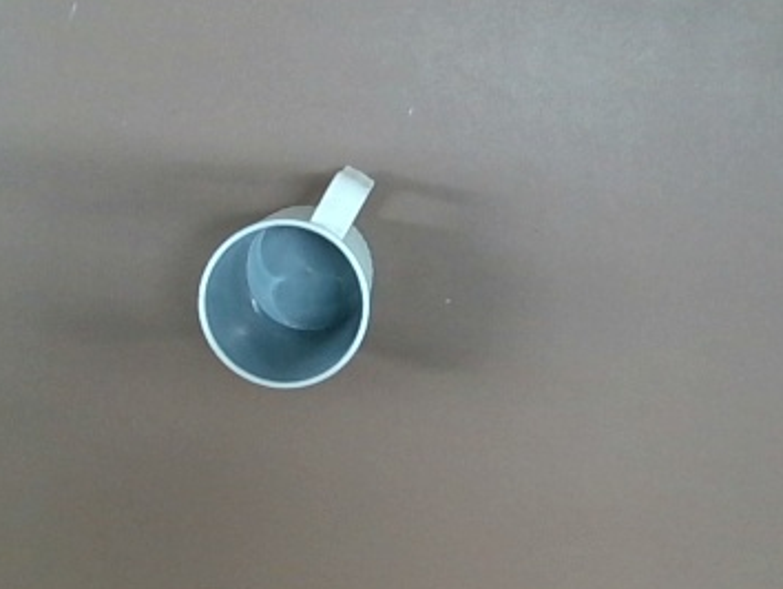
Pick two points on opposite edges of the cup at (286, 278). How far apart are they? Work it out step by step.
Actual size ~ 8.7 cm
Endpoints: (286, 209), (286, 388)
Size in pixels = 388 - 209 = 179 px
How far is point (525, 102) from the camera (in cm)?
46.9
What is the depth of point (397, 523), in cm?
52.9
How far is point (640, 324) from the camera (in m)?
0.50
